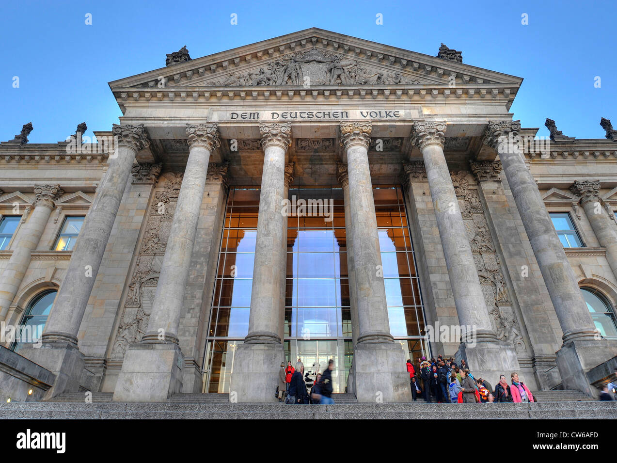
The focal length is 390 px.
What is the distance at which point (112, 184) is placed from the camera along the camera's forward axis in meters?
19.5

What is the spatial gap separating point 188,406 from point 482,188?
21067 millimetres

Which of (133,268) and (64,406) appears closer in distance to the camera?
(64,406)

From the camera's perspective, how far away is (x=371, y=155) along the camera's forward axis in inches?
977

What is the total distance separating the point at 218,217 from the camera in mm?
23702

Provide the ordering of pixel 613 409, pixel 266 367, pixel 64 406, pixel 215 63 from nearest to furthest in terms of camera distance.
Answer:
pixel 613 409
pixel 64 406
pixel 266 367
pixel 215 63

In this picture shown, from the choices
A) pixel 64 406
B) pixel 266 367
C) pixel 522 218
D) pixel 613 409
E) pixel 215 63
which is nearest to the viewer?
pixel 613 409

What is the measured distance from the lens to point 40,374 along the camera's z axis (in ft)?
45.9

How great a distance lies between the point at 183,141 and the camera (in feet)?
75.3

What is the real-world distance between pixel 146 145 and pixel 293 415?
1921cm

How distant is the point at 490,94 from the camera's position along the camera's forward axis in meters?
22.3

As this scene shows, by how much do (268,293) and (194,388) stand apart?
6021mm

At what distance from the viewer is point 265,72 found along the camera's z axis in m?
23.8

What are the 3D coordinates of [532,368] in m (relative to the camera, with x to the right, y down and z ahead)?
(10.40, 6.35, 18.36)

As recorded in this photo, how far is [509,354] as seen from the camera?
48.5 feet

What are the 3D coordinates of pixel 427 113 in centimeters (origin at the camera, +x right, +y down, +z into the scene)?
(665, -660, 2202)

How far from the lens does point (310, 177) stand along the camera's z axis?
2605cm

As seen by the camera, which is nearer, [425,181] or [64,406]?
[64,406]

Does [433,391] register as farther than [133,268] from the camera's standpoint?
No

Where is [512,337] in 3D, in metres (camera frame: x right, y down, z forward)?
(9.98, 5.20, 19.38)

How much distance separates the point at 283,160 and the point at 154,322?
33.0 ft

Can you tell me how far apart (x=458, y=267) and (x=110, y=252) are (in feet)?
59.0

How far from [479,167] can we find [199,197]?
16701 mm
